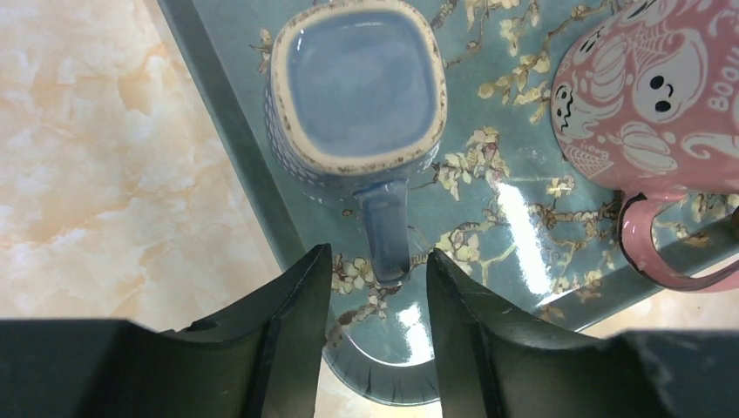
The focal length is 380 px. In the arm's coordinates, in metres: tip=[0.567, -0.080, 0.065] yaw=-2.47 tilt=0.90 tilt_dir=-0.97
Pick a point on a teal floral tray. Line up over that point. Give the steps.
Teal floral tray: at (506, 209)
Spot straight below the gripper: (369, 250)
Gap right in the picture: about 0.069 m
Gap up in the picture: about 0.021 m
Picture right, in the arm's axes = (cos(yaw), sin(yaw)) = (cos(-2.47), sin(-2.47)) = (-0.783, -0.622)
Picture up, in the arm's axes = (-sin(yaw), cos(yaw)) = (0.622, -0.783)
Move = gap right * picture right + gap up * picture up = 0.069 * (-0.783, -0.622) + 0.021 * (0.622, -0.783) = (-0.041, -0.059) m
New position = tip + move = (0.567, -0.080) + (-0.041, -0.059) = (0.526, -0.139) m
Length of the move = sqrt((-0.041)^2 + (-0.059)^2) = 0.072 m
Lined up before moving (within 0.02 m)? 0.072 >= 0.02, so no
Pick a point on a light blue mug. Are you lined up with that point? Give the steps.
Light blue mug: at (355, 95)
Spot straight below the gripper: (369, 250)
Gap right in the picture: about -0.009 m
Gap up in the picture: about 0.049 m
Picture right, in the arm's axes = (cos(yaw), sin(yaw)) = (cos(-2.47), sin(-2.47)) = (-0.783, -0.622)
Picture up, in the arm's axes = (-sin(yaw), cos(yaw)) = (0.622, -0.783)
Move = gap right * picture right + gap up * picture up = -0.009 * (-0.783, -0.622) + 0.049 * (0.622, -0.783) = (0.038, -0.033) m
New position = tip + move = (0.567, -0.080) + (0.038, -0.033) = (0.605, -0.113) m
Length of the move = sqrt(0.038^2 + (-0.033)^2) = 0.050 m
Lined up (within 0.02 m)? 0.050 >= 0.02, so no
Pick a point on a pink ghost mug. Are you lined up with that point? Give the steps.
Pink ghost mug: at (645, 89)
Spot straight below the gripper: (369, 250)
Gap right in the picture: about 0.092 m
Gap up in the picture: about 0.061 m
Picture right, in the arm's axes = (cos(yaw), sin(yaw)) = (cos(-2.47), sin(-2.47)) = (-0.783, -0.622)
Picture up, in the arm's axes = (-sin(yaw), cos(yaw)) = (0.622, -0.783)
Move = gap right * picture right + gap up * picture up = 0.092 * (-0.783, -0.622) + 0.061 * (0.622, -0.783) = (-0.034, -0.105) m
New position = tip + move = (0.567, -0.080) + (-0.034, -0.105) = (0.533, -0.185) m
Length of the move = sqrt((-0.034)^2 + (-0.105)^2) = 0.110 m
Lined up (within 0.02 m)? 0.110 >= 0.02, so no
